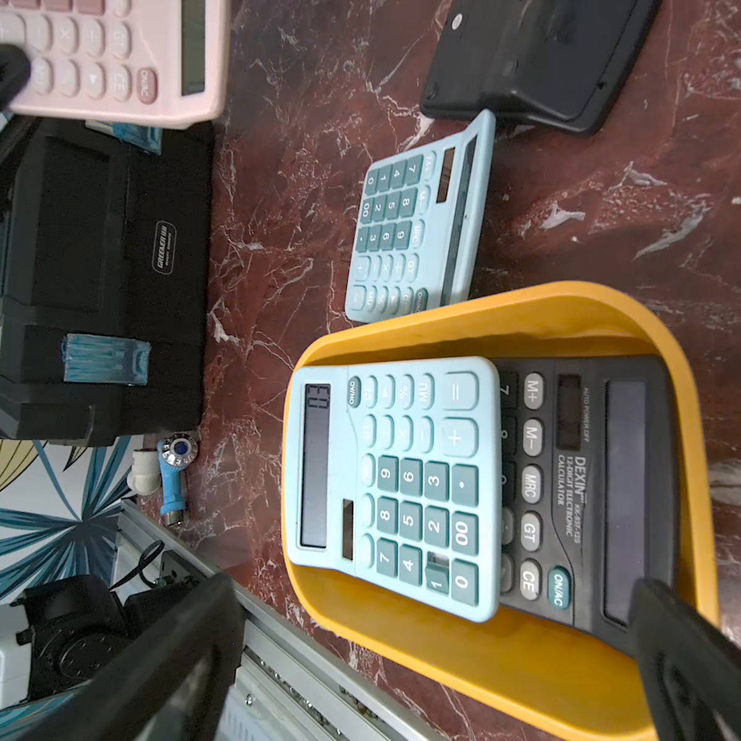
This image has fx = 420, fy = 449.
For reaching the light blue calculator at <398, 480>, does the storage box at <489, 309> go up or down in the picture?
A) up B) down
B
In the picture, would the light blue calculator at <398, 480> be moved right or left to get to the black calculator at <583, 480>?
A) left B) right
B
Should the robot shift its gripper right or left to make more space between the gripper and the storage box at <489, 309>?
A) left B) right
A
